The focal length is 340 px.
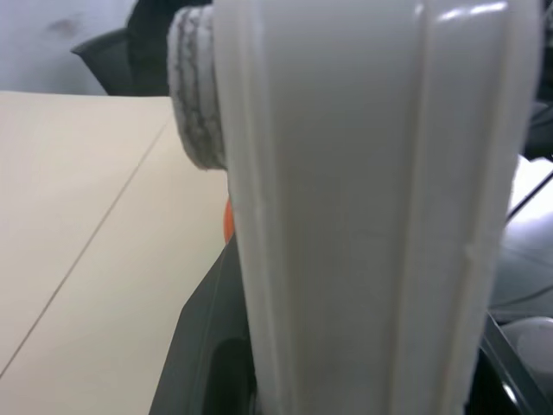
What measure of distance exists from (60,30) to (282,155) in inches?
42.40

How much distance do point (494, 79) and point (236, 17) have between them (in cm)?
3.8

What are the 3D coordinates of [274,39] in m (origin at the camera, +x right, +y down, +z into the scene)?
(0.000, -0.024, 0.048)

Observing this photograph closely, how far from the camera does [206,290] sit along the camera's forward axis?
66 mm

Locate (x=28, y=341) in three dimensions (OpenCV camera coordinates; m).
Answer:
(-0.220, 0.117, 0.298)

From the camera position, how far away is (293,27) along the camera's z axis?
48mm

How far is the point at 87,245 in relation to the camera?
1.241ft

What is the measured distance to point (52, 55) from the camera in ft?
2.79

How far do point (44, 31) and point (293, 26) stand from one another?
1.05 m

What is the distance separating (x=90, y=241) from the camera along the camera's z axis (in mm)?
383

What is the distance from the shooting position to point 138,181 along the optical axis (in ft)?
1.52

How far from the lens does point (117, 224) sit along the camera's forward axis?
404mm

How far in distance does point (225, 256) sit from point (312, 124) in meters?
0.04

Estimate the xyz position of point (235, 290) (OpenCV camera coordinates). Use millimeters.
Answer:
(-8, 16, 65)

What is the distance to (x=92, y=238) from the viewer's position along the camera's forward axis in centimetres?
38.7

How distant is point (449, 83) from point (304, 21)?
0.074 feet

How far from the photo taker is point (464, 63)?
0.05 metres
